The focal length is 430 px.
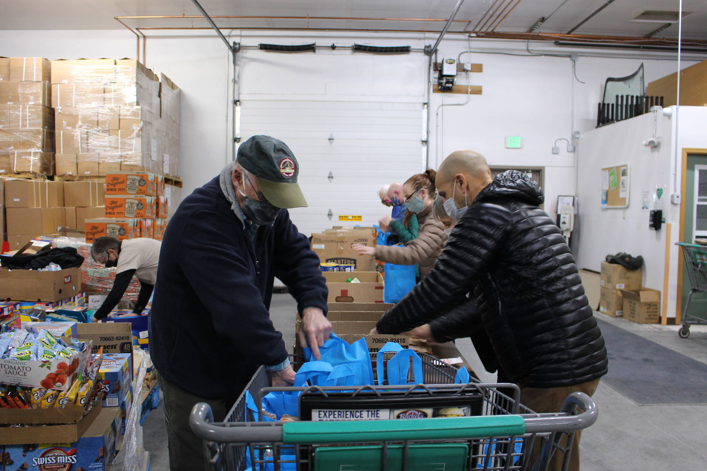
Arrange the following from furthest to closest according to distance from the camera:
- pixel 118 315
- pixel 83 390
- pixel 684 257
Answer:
pixel 684 257, pixel 118 315, pixel 83 390

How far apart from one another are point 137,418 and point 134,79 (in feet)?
16.4

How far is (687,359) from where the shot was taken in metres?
4.03

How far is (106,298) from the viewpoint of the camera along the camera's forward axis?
3094 mm

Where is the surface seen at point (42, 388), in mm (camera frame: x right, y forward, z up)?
(-984, 1359, -485)

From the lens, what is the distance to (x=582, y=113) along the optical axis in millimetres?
7281

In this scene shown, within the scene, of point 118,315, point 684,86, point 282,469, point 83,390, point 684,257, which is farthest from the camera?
point 684,86

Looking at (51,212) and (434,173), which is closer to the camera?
(434,173)

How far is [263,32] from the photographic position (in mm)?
7219

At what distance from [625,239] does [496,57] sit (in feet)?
11.8

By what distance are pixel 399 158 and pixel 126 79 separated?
4.17m

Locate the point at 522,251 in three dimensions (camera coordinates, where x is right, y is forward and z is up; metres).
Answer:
(0.51, 1.29, -0.05)

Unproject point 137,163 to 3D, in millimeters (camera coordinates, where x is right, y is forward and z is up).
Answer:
(-2869, 5711, 960)

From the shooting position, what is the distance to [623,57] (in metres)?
7.34

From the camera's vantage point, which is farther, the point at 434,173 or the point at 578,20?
the point at 578,20

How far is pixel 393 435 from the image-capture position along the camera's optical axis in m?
0.64

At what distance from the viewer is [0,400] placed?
135cm

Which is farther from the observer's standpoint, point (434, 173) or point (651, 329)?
point (651, 329)

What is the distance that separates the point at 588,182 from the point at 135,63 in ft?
22.8

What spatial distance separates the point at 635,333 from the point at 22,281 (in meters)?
5.96

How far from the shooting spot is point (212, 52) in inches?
284

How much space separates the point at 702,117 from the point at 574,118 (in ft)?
7.31

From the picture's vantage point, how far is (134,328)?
3.07 metres
